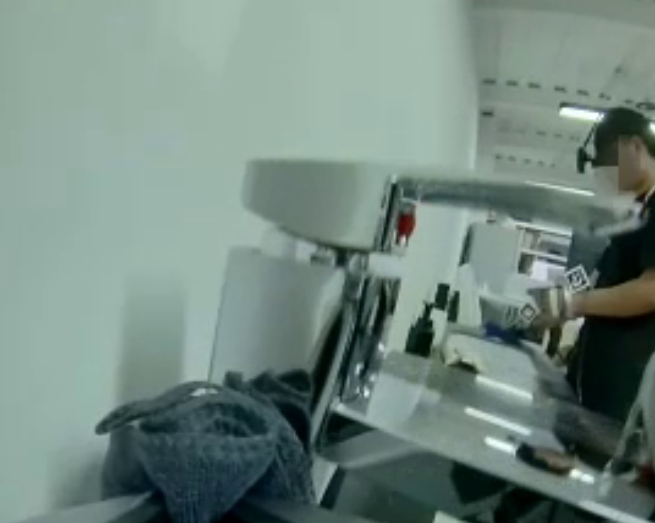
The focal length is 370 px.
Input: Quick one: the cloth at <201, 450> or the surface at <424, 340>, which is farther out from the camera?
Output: The surface at <424, 340>.
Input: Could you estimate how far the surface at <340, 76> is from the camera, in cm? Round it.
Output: ~29cm.
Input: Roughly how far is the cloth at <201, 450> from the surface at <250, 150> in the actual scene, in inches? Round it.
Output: ~6in.
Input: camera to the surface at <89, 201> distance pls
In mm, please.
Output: ~100mm.
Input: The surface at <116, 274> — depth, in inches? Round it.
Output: ~4in.
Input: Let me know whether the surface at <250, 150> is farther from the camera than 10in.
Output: No.
